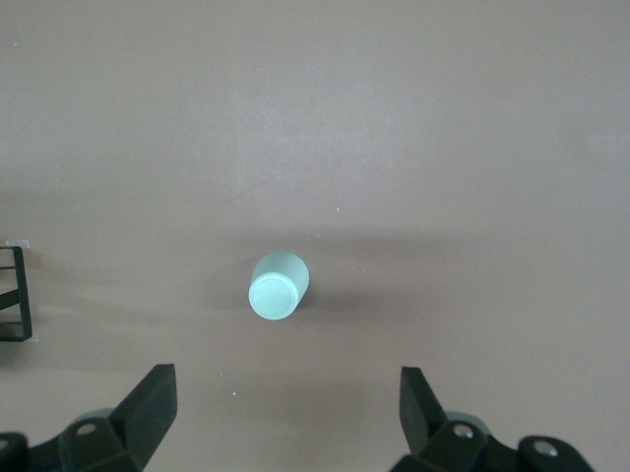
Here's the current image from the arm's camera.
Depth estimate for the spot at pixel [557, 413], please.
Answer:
That's 54.0 cm.
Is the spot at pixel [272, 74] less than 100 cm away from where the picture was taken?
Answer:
Yes.
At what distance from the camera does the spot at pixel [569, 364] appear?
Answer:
52.8 cm, roughly.
